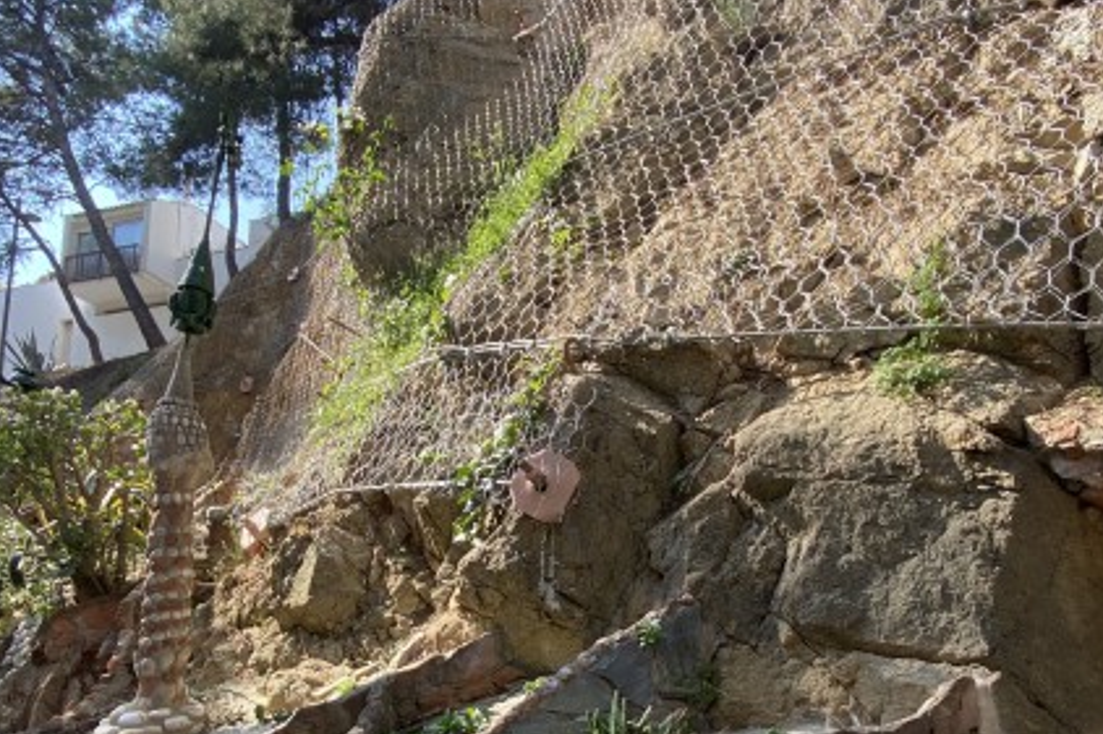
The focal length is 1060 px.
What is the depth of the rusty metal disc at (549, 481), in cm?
429.3
